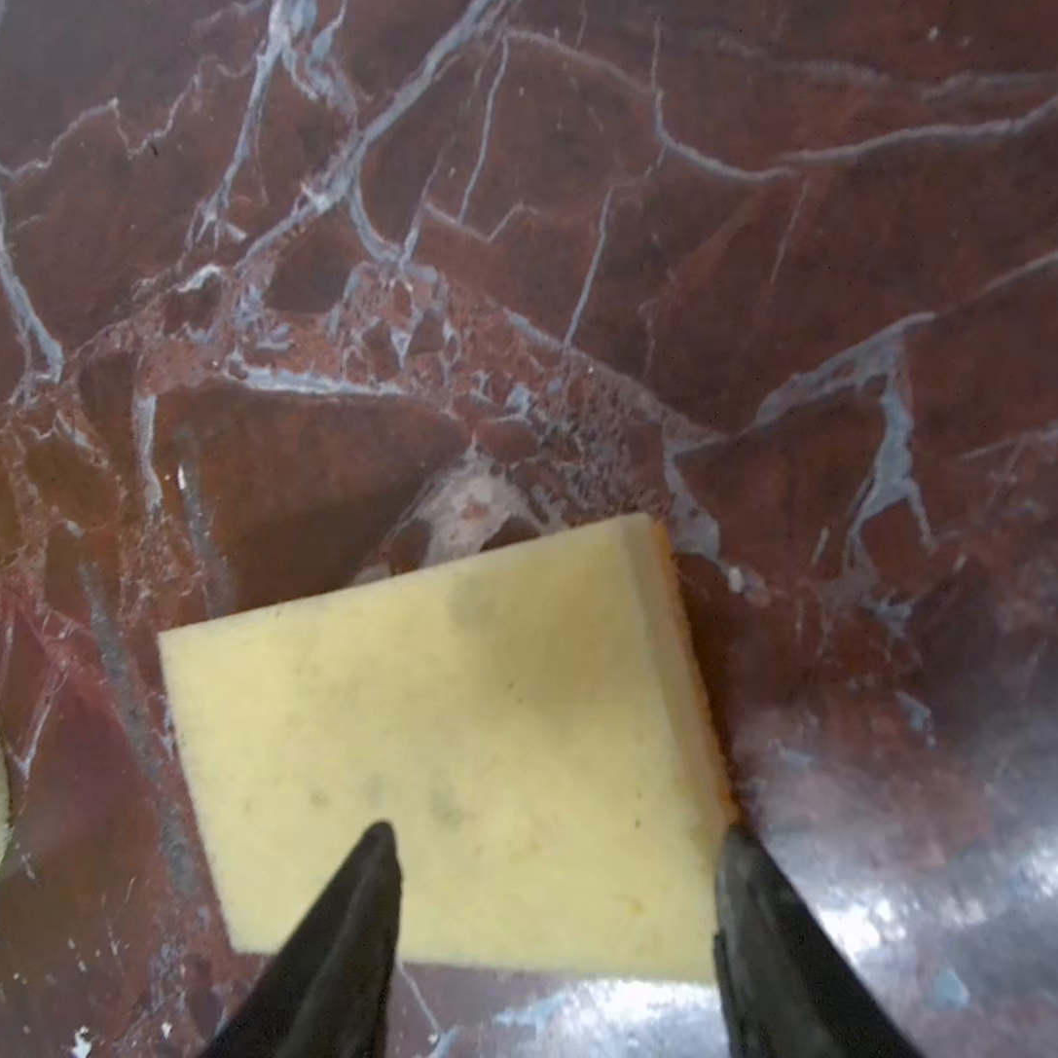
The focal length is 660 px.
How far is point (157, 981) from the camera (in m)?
0.20
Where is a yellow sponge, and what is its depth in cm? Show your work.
Pixel: (449, 731)
Opposite edges: (405, 575), (504, 969)
Apparent size = √((504 − 405)² + (969 − 575)²) = 406 px
Physical size ≈ 6.9 cm
Distance = focal length × physical size ÷ apparent size = 660 × 6.9 ÷ 406 = 11.2 cm
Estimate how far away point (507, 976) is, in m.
0.14
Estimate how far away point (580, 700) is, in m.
0.11
